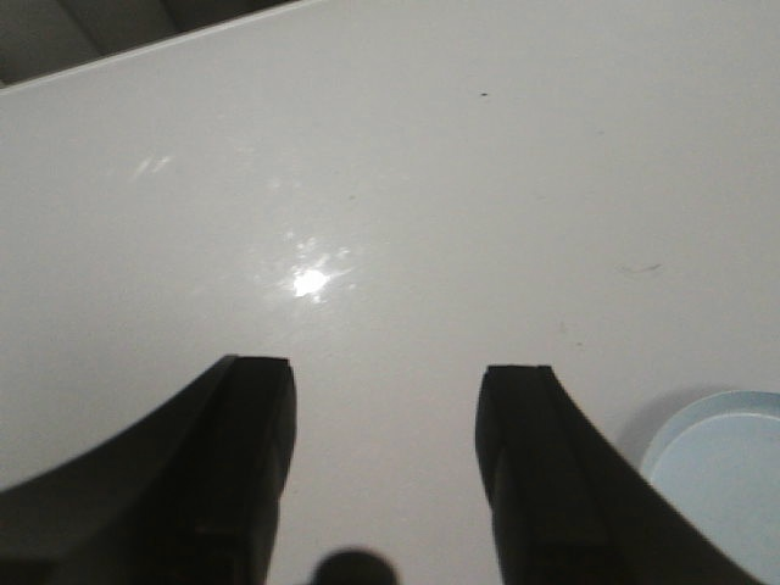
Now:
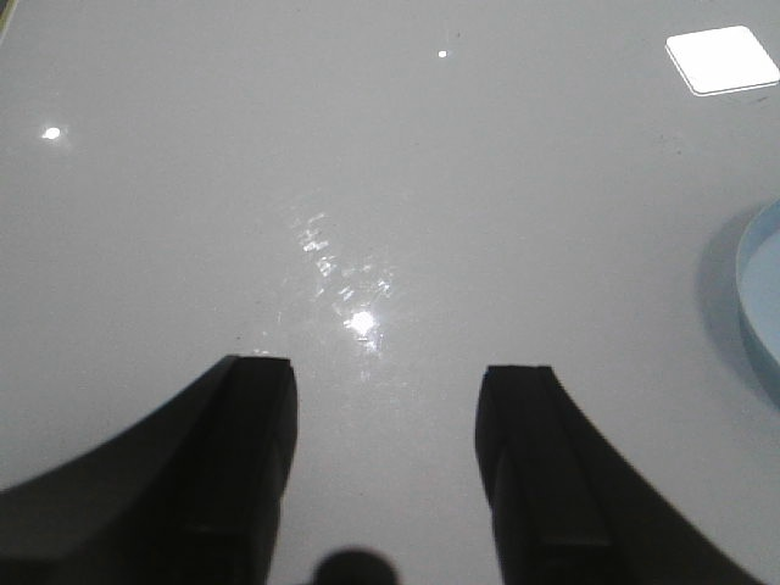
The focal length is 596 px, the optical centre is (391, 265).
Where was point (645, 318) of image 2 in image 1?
hidden
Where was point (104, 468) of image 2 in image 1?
on the gripper
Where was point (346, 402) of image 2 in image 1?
out of view
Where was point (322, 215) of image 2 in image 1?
hidden
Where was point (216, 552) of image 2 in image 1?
on the gripper
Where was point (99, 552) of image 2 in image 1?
on the gripper
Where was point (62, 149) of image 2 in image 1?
out of view
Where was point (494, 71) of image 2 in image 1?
[407, 245]
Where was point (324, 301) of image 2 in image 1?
hidden
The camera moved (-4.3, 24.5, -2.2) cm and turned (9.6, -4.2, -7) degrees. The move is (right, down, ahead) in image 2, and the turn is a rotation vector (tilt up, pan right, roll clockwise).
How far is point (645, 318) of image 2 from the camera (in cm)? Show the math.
In image 1: hidden, so can't triangulate
Depth ≈ 37.8 cm
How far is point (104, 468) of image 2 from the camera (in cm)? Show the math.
In image 1: it moves with the camera, so can't triangulate
Depth ≈ 7.7 cm
